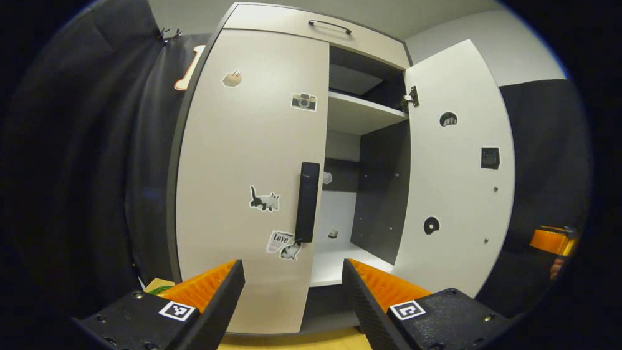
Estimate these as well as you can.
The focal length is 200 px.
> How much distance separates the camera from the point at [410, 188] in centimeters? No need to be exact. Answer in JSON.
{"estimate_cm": 43}
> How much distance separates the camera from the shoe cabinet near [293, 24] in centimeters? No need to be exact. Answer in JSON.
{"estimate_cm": 35}
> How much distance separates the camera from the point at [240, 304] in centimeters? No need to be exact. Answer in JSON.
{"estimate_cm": 30}
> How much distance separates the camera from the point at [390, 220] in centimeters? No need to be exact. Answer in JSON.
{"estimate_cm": 51}
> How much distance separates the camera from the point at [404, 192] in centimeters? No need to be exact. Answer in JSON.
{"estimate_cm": 46}
